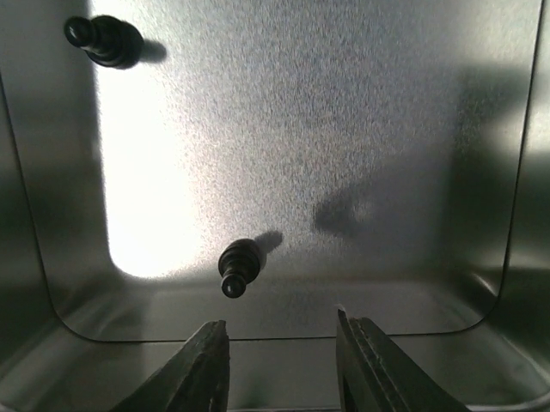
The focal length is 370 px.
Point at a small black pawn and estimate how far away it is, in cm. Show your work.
Location: (106, 36)
Endpoints: (64, 26), (140, 52)
Size in pixels = sqrt((140 - 64)^2 + (52 - 26)^2) = 80 px
True size ≈ 2.5 cm
Distance = focal length * true size / size in pixels = 370 * 2.5 / 80 = 11.6 cm
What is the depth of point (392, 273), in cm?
14.5
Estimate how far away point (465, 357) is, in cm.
13.6
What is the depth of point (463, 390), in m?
0.120
